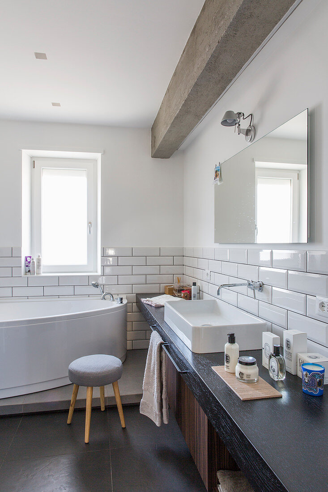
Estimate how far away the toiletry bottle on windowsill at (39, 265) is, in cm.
367.6
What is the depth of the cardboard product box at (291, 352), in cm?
138.2
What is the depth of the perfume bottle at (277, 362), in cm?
133.9
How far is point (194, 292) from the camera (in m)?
3.031
